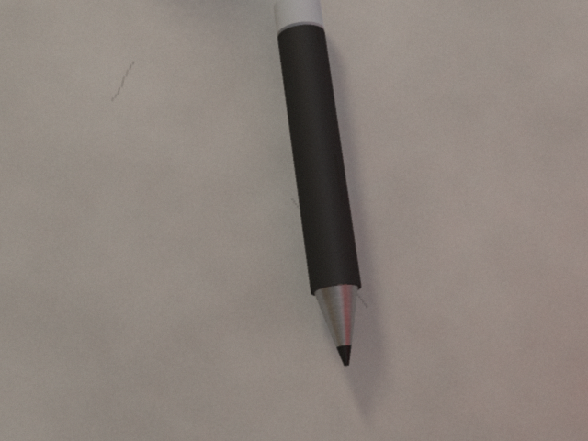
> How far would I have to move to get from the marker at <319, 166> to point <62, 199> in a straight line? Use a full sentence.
The distance separating the marker at <319, 166> and point <62, 199> is roughly 7.9 cm.
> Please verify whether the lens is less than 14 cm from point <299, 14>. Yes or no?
no
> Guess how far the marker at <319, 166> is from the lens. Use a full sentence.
The distance between the camera and the marker at <319, 166> comes out to 32.4 cm.
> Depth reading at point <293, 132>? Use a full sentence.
The photo places point <293, 132> at a depth of 33.1 cm.
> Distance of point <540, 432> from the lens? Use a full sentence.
Point <540, 432> has a depth from the camera of 32.2 cm.
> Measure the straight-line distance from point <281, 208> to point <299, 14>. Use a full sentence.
The estimated distance from point <299, 14> to point <281, 208> is 6.1 cm.
